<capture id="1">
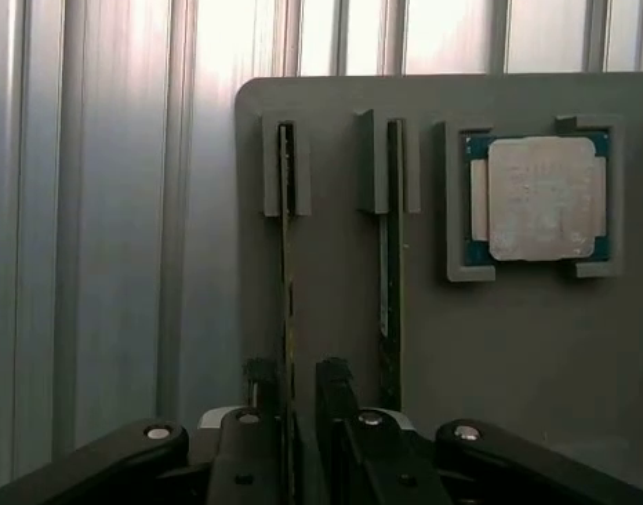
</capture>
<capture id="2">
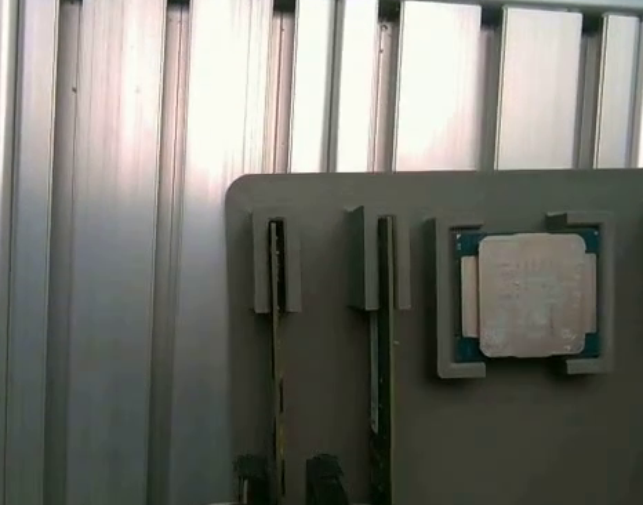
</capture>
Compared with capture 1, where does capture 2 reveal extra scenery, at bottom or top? top
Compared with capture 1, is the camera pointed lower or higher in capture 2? higher
